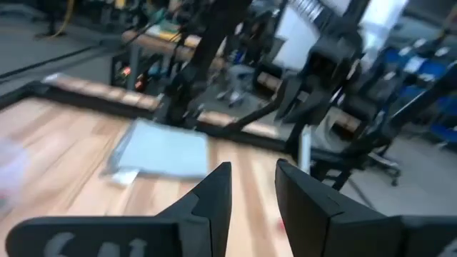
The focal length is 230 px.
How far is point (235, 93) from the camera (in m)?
3.527
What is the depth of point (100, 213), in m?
0.363
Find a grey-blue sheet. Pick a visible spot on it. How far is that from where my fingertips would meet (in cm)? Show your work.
Where the fingertips would meet: at (252, 172), depth ~ 11.0 cm
Grey-blue sheet: at (164, 149), depth ~ 54.9 cm
Forward = object depth - fingertip depth = 54.9 - 11.0 = 43.9 cm
Right of the fingertips ~ -16.8 cm
Down from the fingertips ~ 2.4 cm
Straight-line distance = sqrt(forward**2 + right**2 + down**2) = sqrt(43.9**2 + (-16.8)**2 + 2.4**2) = 47.1 cm
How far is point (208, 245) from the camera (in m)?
0.056
